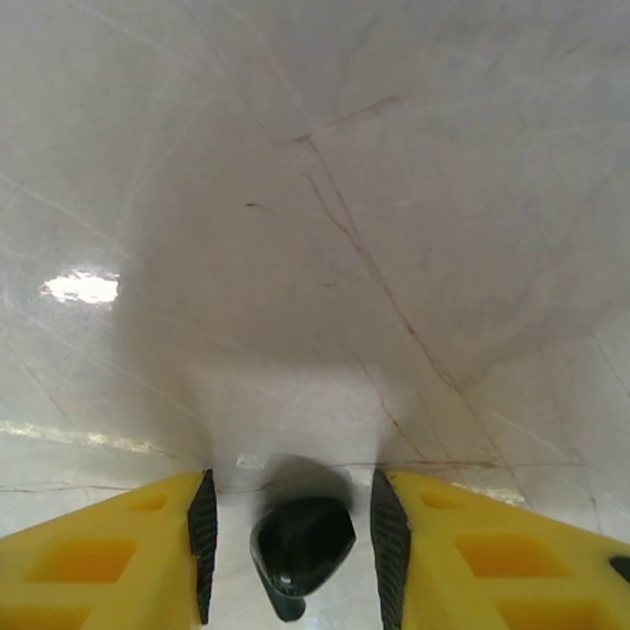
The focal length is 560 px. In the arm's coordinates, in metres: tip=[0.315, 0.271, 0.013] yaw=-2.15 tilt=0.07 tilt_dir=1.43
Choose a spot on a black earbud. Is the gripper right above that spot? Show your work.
Black earbud: pixel (302, 545)
Going straight down, the gripper lands at: (293, 501)
Error right in the picture ~ 0.002 m
Error up in the picture ~ -0.001 m
Picture right, in the arm's axes = (cos(yaw), sin(yaw)) = (cos(-2.15), sin(-2.15)) = (-0.547, -0.837)
Picture up, in the arm's axes = (-sin(yaw), cos(yaw)) = (0.837, -0.547)
Move = error right * picture right + error up * picture up = 0.002 * (-0.547, -0.837) + (-0.001) * (0.837, -0.547) = (-0.002, -0.001) m
New position = tip + move = (0.315, 0.271) + (-0.002, -0.001) = (0.313, 0.270) m
Length of the move = sqrt((-0.002)**2 + (-0.001)**2) = 0.002 m
Lined up (within 0.02 m)? 0.002 < 0.02, so yes
